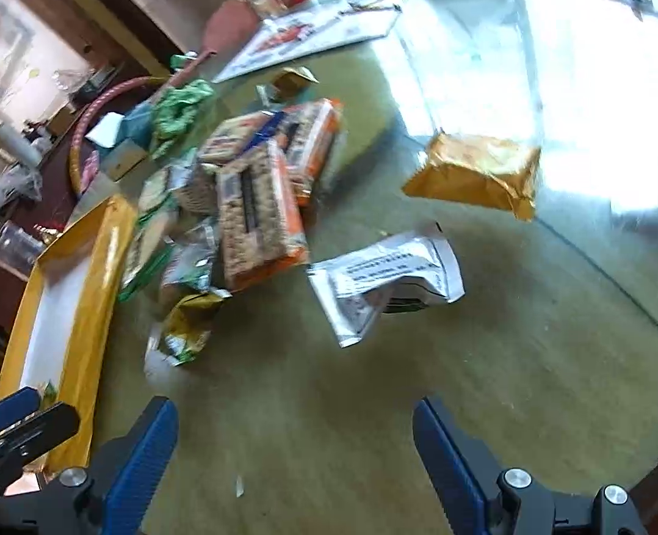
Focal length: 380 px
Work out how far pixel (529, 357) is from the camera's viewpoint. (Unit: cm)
18.5 cm
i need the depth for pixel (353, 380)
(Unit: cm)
22.6 cm
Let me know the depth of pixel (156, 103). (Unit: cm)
51.0 cm
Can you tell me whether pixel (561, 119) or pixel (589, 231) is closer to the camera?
pixel (589, 231)
